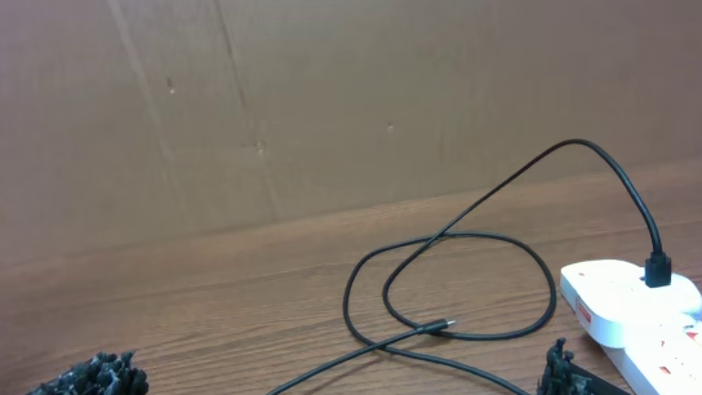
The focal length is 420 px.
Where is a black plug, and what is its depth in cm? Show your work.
Location: (658, 262)
Opposite edges: (658, 252), (658, 287)
Span in pixels = 287 − 252 = 35 px
True span ≈ 2.4 cm
Distance from the camera = focal length × true span / span in pixels = 420 × 2.4 / 35 = 28.8 cm
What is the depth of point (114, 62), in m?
0.579
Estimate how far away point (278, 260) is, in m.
0.547
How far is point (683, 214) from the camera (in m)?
0.449
